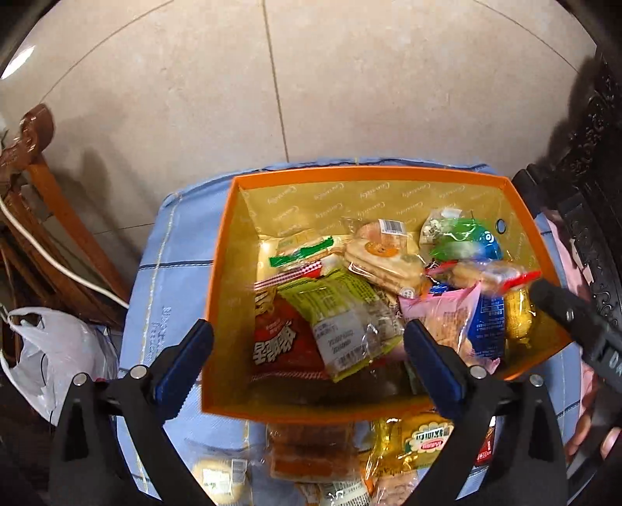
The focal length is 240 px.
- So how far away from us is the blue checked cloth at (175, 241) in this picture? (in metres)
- 0.341 metres
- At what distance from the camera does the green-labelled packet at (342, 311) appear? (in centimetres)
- 18.6 centimetres
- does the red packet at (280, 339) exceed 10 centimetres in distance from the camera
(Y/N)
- Y
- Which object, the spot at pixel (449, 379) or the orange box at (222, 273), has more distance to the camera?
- the orange box at (222, 273)
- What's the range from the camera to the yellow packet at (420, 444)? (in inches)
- 6.0 inches
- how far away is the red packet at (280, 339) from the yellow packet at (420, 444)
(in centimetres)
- 17.3 centimetres
